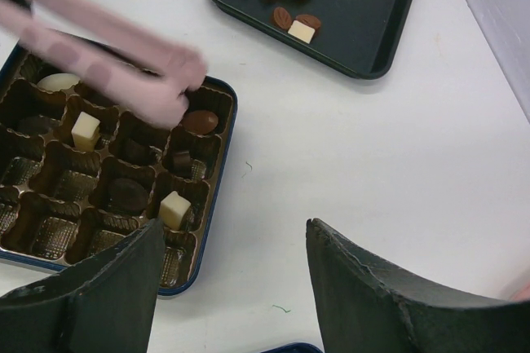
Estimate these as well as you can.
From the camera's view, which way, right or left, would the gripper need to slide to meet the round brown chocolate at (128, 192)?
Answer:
Left.
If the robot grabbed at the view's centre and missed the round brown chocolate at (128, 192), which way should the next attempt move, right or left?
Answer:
Left.
